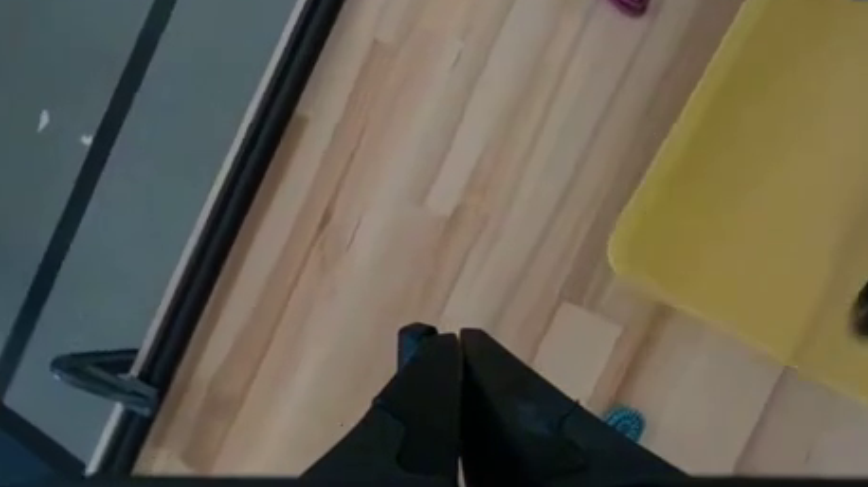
Q: Figure out the three-component gripper-frame offset to the yellow tray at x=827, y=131. Give it in cm. Return JSON. Use signs: + is right and down and forward.
A: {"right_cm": 24.7, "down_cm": -0.1, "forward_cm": 28.2}
